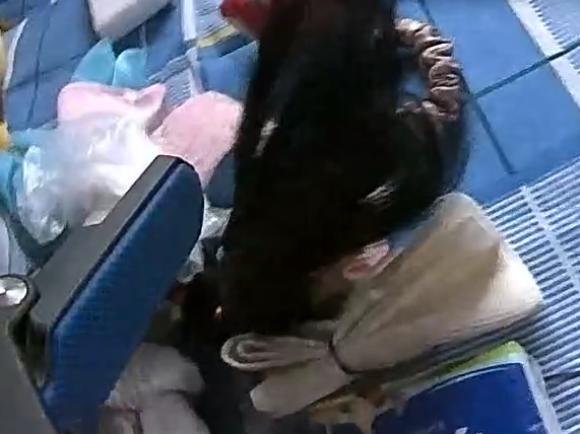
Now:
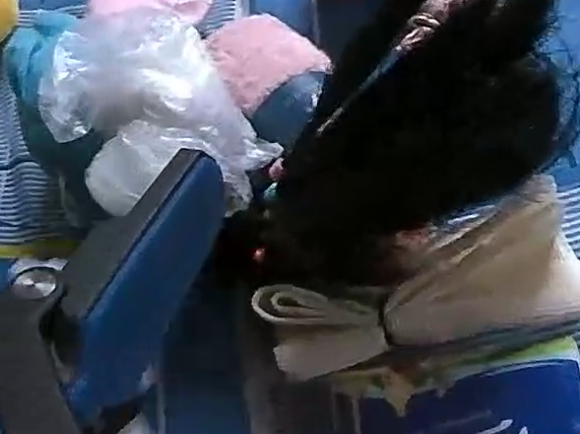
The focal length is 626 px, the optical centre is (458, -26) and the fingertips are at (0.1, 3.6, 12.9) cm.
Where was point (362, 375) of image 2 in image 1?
[332, 405]
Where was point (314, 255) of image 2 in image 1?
[266, 301]
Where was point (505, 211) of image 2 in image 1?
[426, 232]
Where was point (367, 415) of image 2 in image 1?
out of view
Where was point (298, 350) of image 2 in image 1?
[269, 390]
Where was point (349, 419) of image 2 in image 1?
out of view
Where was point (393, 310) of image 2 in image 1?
[340, 341]
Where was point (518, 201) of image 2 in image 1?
[438, 221]
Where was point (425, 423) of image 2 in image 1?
out of view
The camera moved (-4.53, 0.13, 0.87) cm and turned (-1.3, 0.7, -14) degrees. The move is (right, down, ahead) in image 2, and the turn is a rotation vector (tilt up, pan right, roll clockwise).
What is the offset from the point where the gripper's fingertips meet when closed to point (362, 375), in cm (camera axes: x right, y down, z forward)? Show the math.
Same point in image 1: (332, 405)
Lens distortion: too large to triangulate
Estimated depth ~ 15.4 cm
Right of the camera ~ -2.8 cm
Down from the camera ~ 11.7 cm
Offset = (right, down, depth) - fingertips = (-2.8, 11.7, 15.4) - (0.1, 3.6, 12.9) = (-2.9, 8.1, 2.5) cm
Would closing now pinch that exact spot? no
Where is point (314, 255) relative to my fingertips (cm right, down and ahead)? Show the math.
Same point in image 1: (266, 301)
Lens distortion: too large to triangulate
Estimated depth ~ 15.2 cm
Right of the camera ~ -3.8 cm
Down from the camera ~ 7.5 cm
Offset = (right, down, depth) - fingertips = (-3.8, 7.5, 15.2) - (0.1, 3.6, 12.9) = (-3.9, 3.9, 2.3) cm
Would closing now pinch that exact spot? no
